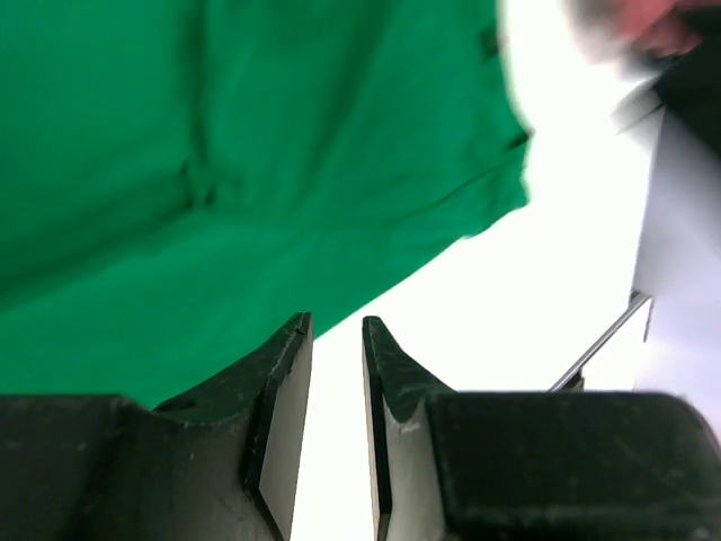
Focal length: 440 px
the surface at x=230, y=489 camera range (centimetres) = 6
camera range to the surface at x=213, y=382 (centimetres) = 9
d(the surface at x=340, y=99, the surface at x=147, y=255) (centimetres) = 12
nearer to lens (the surface at x=340, y=99 / the surface at x=595, y=88) = surface at x=340, y=99
the surface at x=676, y=173–the surface at x=230, y=489 distance (centimetres) = 64
